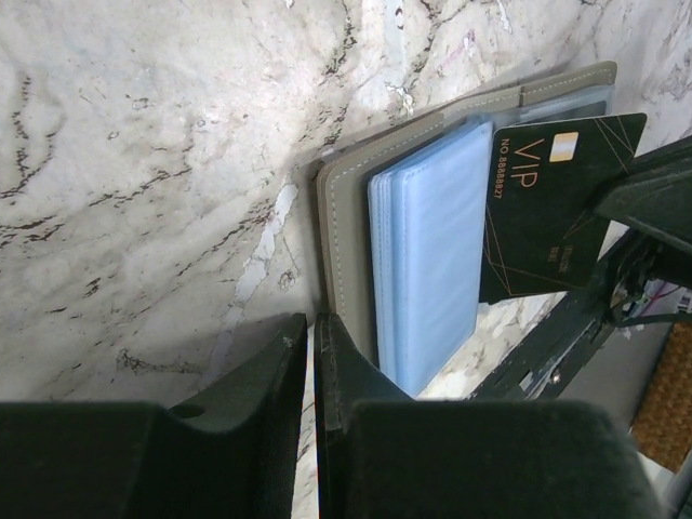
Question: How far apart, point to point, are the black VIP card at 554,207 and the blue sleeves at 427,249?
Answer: about 0.073 m

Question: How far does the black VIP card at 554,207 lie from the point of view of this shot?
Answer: about 0.191 m

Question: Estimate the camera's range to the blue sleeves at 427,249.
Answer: about 0.151 m

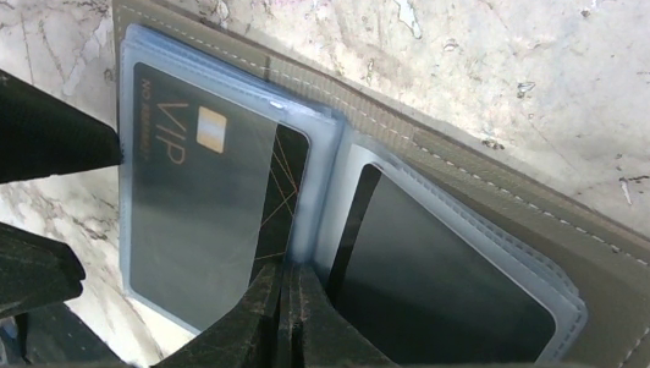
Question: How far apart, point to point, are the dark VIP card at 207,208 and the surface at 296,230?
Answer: about 0.029 m

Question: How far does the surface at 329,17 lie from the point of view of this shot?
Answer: about 0.124 m

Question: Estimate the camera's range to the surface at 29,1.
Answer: about 0.215 m

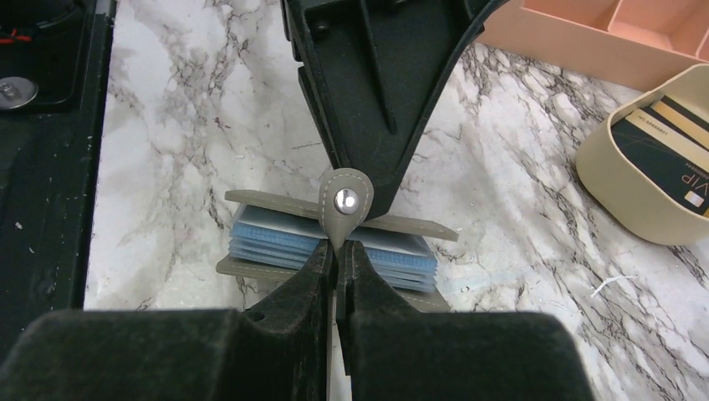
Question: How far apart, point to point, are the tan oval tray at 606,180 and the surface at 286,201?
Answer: about 0.223 m

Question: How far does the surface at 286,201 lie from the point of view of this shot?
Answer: about 0.161 m

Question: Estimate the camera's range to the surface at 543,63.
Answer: about 0.349 m

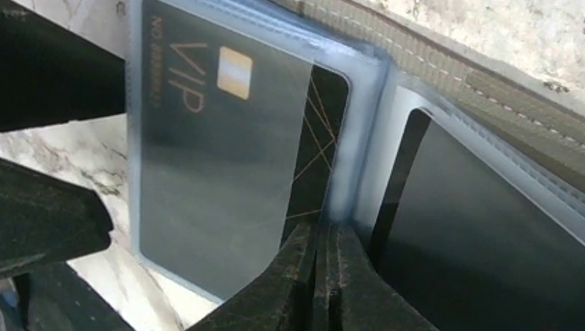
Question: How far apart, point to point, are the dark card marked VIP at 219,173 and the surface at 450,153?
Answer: about 0.062 m

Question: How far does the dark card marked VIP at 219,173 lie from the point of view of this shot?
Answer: about 0.155 m

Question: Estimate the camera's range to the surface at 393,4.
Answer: about 0.122 m

